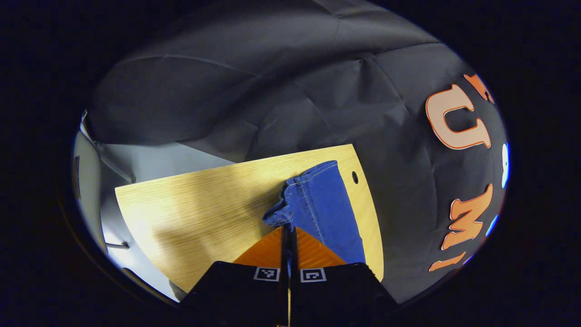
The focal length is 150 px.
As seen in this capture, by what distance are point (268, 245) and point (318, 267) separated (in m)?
0.045

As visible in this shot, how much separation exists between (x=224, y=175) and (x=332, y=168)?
31.7 cm

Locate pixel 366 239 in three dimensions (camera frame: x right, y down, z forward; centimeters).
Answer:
(33.1, 34.9, 49.7)

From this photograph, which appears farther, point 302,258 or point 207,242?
point 207,242

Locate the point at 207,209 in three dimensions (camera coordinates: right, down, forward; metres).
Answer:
(-0.107, 0.060, 0.160)

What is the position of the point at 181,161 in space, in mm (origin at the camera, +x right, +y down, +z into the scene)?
(-724, -54, 772)

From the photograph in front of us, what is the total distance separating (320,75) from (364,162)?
20.34 inches

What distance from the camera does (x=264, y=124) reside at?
2.467 feet

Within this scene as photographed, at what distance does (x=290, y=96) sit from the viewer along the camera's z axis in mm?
604

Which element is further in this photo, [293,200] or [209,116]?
[209,116]

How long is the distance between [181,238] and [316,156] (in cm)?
36.3

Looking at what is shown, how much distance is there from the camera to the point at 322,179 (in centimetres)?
36.0

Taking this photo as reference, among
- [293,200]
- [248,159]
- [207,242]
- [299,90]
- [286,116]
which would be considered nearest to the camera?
[207,242]

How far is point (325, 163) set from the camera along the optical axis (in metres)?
0.401

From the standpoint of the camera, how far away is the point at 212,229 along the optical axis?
0.153 metres

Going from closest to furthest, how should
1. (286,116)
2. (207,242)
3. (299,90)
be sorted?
(207,242) < (299,90) < (286,116)

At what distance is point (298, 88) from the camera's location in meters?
0.563

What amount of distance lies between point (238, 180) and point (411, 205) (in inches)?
29.18

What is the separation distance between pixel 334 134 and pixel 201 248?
731mm

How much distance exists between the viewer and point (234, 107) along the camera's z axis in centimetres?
60.1

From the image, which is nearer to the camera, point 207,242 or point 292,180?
point 207,242

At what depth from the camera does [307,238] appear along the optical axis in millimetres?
108

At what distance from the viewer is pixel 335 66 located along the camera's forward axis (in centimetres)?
43.8
